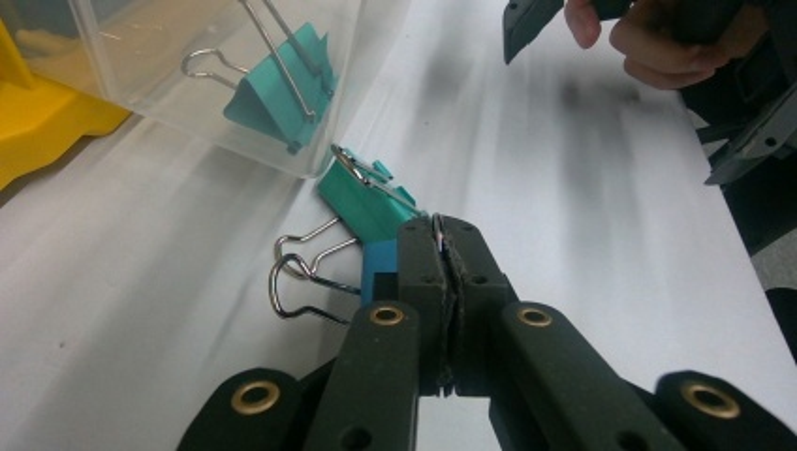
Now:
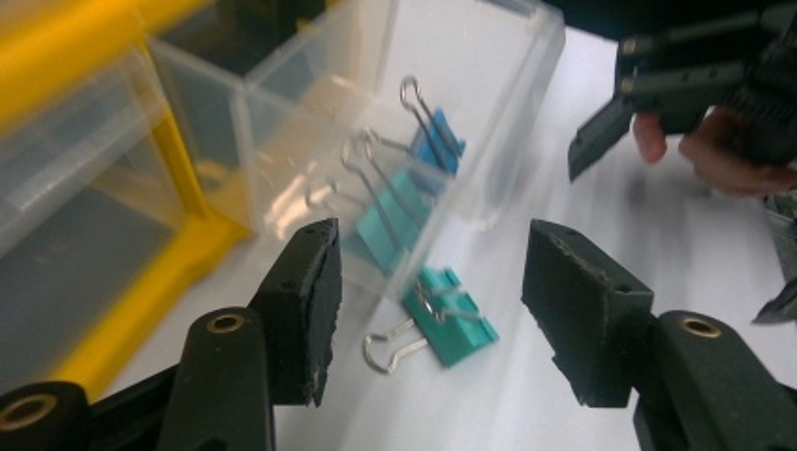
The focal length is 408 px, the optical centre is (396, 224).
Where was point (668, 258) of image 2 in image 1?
[608, 155]
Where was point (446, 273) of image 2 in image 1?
[375, 165]
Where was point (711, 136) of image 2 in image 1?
[642, 20]
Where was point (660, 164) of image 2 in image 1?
[590, 72]
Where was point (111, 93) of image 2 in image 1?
out of view
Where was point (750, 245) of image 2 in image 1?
[680, 144]
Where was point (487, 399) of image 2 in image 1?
hidden
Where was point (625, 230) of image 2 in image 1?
[563, 129]
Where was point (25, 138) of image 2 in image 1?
out of view
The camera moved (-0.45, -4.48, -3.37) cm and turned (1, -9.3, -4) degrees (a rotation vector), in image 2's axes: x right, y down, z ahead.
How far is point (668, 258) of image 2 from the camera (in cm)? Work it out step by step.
In image 1: (608, 155)
Lens distortion: small
Without the rotation = (608, 155) rotated by (-1, 9.3, 4) degrees = (705, 174)
Parallax in y = 174 - 258 = -84 px
Pixels from centre = 174 - 224 = -50 px
Depth = (focal length · move down - pixels from centre · move ahead) / parallax = (408 · (-4.48) - (-50) · (-3.37)) / (-84) = (-1827.84 - 168.5) / (-84) = -1996.34 / (-84) = 23.8 cm
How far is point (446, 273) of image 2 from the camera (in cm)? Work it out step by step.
In image 1: (375, 165)
Lens distortion: small
Without the rotation = (375, 165) rotated by (-1, 9.3, 4) degrees = (445, 173)
Parallax in y = 173 - 273 = -100 px
Pixels from centre = 173 - 224 = -51 px
Depth = (focal length · move down - pixels from centre · move ahead) / parallax = (408 · (-4.48) - (-51) · (-3.37)) / (-100) = (-1827.84 - 171.87) / (-100) = -1999.71 / (-100) = 20.0 cm
